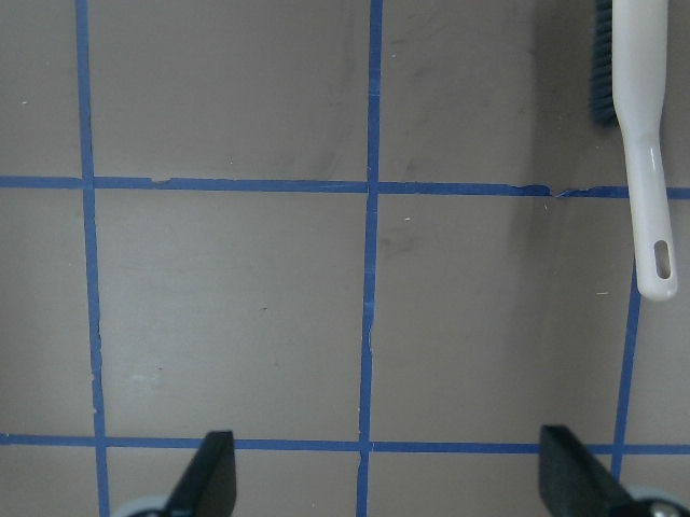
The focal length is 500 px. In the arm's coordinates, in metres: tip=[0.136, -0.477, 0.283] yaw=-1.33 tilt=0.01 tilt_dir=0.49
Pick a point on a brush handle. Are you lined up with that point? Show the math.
Brush handle: at (640, 21)
Where the gripper would land: (362, 296)
Offset right in the picture ≈ 0.203 m
Offset up in the picture ≈ 0.212 m
Picture right, in the arm's axes = (cos(yaw), sin(yaw)) = (cos(-1.33), sin(-1.33)) = (0.238, -0.971)
Picture up, in the arm's axes = (-sin(yaw), cos(yaw)) = (0.971, 0.238)
Move = offset right · picture right + offset up · picture up = 0.203 · (0.238, -0.971) + 0.212 · (0.971, 0.238) = (0.254, -0.147) m
New position = tip + move = (0.136, -0.477) + (0.254, -0.147) = (0.390, -0.624) m
Distance to move = √(0.254² + (-0.147)²) = 0.293 m
Lined up (within 0.02 m)? 0.293 ≥ 0.02, so no
